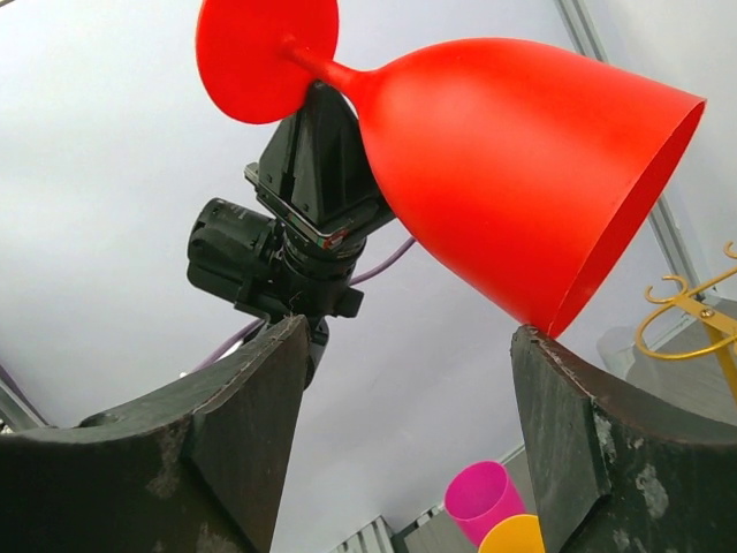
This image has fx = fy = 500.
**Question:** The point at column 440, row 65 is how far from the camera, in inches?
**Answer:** 6.3in.

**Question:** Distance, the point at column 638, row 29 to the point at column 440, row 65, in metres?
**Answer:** 0.725m.

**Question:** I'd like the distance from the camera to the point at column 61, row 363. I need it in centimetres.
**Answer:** 75.8cm.

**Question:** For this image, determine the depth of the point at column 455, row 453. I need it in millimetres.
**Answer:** 884mm.

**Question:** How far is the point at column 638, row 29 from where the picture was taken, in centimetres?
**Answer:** 70.0cm.

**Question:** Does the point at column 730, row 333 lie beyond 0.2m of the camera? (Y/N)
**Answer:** Y.

